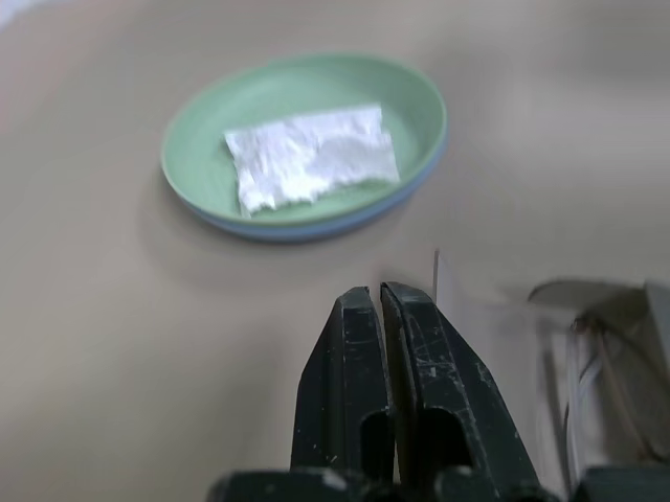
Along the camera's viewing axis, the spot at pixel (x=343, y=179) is 10.4 inches out.
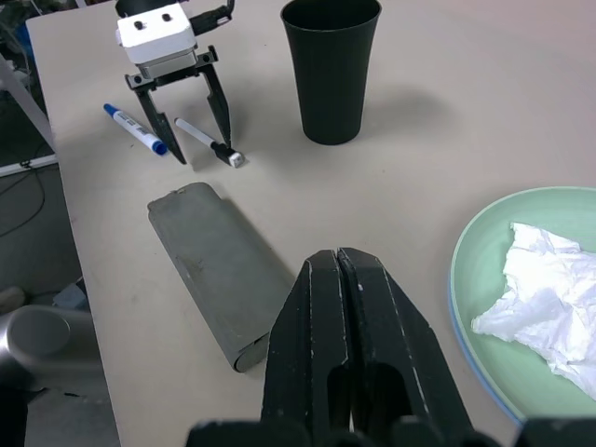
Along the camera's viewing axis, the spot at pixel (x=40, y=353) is 14.5 inches out.
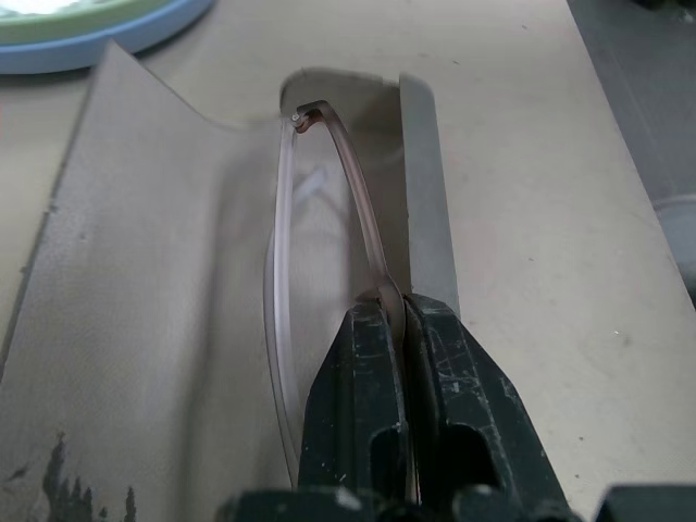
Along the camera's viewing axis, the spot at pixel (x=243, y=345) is 5.4 inches out.
